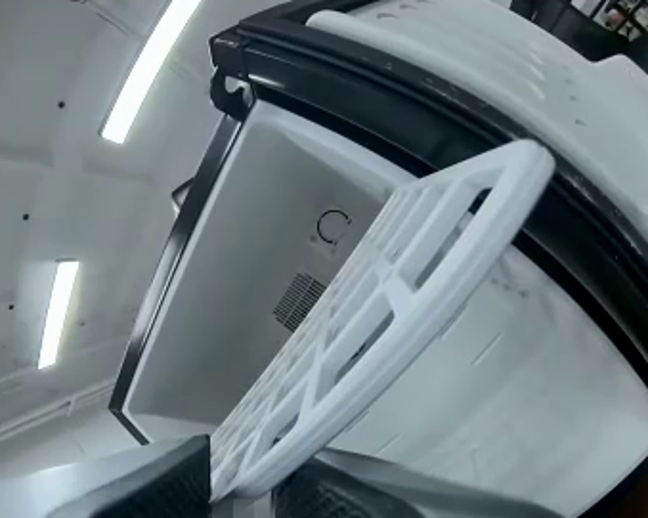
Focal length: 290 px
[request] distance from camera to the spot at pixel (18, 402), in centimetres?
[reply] 167.0 cm
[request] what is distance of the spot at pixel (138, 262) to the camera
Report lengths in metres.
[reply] 3.477 m
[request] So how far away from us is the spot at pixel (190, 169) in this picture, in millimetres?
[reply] 3546 mm
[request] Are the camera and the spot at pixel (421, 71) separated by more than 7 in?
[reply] no
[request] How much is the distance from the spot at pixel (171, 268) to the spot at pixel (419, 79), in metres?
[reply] 0.219 m
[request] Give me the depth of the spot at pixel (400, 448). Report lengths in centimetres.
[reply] 39.2 cm
